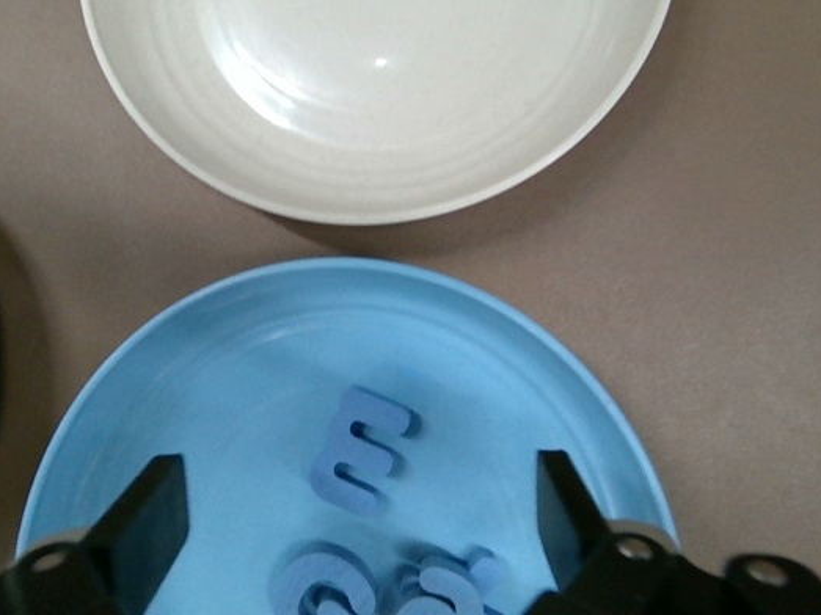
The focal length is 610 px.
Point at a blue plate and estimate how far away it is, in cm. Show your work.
Location: (233, 380)
Edge pixels: (55, 436), (634, 436)
Size in pixels = 634 − 55 = 579 px
Real size ≈ 17.4 cm
Distance = focal length × real size ÷ size in pixels = 610 × 17.4 ÷ 579 = 18.3 cm
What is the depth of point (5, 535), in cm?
21.1
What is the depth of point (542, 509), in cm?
14.1
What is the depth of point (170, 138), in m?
0.197
